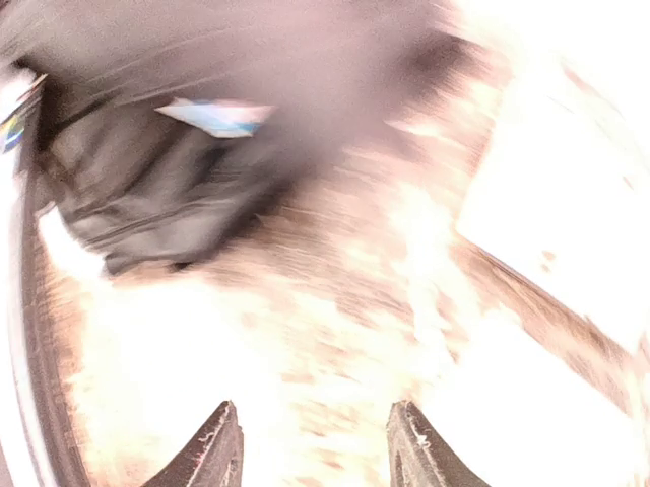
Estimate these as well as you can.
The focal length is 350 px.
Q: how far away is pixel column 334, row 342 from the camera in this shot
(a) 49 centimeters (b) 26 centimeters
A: b
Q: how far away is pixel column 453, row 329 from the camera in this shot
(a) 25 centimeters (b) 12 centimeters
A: a
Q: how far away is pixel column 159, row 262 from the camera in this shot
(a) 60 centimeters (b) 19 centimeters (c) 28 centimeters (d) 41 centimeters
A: c
